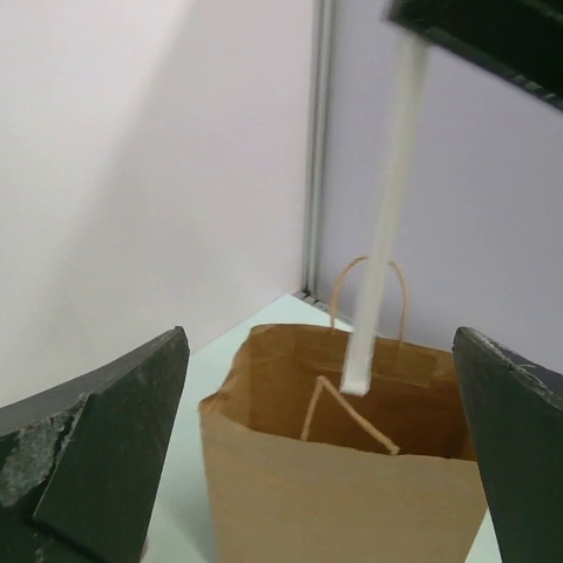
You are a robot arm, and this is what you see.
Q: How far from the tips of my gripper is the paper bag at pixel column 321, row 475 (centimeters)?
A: 28.5
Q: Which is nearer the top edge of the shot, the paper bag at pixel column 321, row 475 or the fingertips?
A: the fingertips
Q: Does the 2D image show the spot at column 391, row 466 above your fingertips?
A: no
